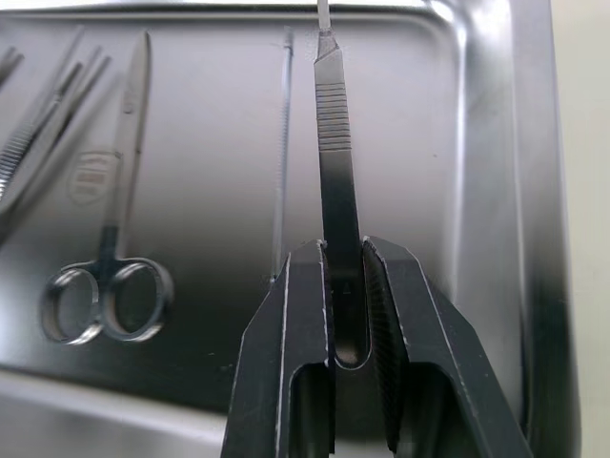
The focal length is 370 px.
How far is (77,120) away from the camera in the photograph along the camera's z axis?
0.154 metres

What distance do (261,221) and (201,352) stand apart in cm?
4.3

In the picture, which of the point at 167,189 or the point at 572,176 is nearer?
the point at 572,176

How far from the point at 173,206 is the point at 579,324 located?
0.122m

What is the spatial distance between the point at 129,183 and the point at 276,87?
0.066m

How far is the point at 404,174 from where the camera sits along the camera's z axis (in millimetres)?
119

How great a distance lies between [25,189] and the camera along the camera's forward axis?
0.143 metres

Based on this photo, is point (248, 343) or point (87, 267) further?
point (87, 267)

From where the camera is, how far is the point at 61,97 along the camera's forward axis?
6.30 inches

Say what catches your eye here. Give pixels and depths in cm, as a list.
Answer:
- slim steel scalpel handle [334, 154]: 11.3 cm

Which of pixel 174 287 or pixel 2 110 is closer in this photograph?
pixel 174 287

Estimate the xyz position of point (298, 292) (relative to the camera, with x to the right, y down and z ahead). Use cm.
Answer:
(-0.1, 1.3, 7.0)

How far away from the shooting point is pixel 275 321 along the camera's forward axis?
6.5 cm

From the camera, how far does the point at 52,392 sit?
0.111 meters

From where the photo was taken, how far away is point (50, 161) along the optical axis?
147 millimetres

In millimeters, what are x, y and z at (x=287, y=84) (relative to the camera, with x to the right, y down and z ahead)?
(-7, -53, 141)

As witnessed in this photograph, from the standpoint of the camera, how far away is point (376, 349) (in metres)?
0.074

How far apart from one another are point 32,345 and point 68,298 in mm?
17
